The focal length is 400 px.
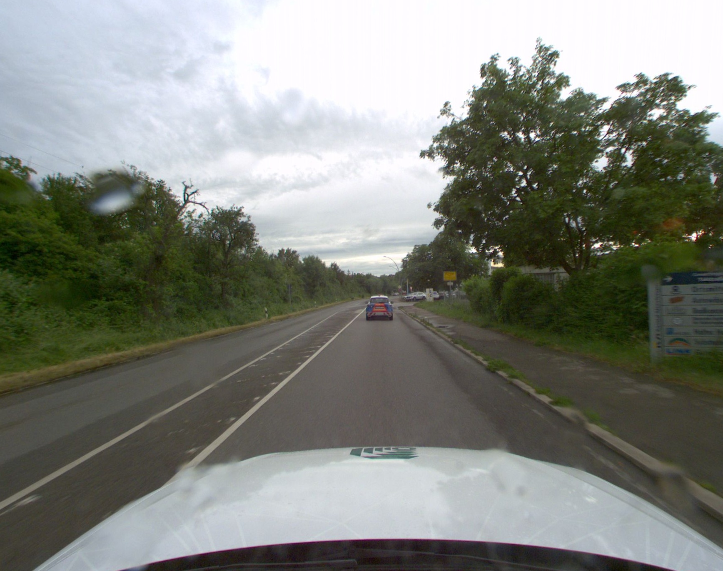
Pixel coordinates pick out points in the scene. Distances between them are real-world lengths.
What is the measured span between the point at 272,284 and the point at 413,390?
42.6 m

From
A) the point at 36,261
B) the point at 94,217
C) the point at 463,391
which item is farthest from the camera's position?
the point at 94,217

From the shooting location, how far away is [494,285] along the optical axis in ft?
65.5

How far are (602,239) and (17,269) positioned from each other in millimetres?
20018

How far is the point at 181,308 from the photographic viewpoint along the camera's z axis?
2367cm

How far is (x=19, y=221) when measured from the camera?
16100mm

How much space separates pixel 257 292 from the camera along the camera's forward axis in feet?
135

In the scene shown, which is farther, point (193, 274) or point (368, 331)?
point (193, 274)

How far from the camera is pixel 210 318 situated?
24.4 m

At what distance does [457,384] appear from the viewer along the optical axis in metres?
6.79

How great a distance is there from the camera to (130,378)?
8.99 metres

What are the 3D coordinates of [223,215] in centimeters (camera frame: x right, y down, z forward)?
(-954, -481, 2867)

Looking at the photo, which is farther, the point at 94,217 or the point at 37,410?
the point at 94,217

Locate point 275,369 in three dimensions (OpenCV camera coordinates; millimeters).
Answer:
(-1814, 1778, 8714)

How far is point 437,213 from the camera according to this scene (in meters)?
15.0

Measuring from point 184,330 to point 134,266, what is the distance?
3.89 m

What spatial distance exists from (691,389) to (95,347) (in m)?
15.6

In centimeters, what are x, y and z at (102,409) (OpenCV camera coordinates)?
(-393, 187, 630)

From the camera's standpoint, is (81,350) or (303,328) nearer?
(81,350)

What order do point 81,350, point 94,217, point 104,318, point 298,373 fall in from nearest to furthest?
point 298,373 → point 81,350 → point 104,318 → point 94,217

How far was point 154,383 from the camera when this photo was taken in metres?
8.08

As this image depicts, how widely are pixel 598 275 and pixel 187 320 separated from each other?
70.5 feet

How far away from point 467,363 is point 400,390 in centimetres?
286
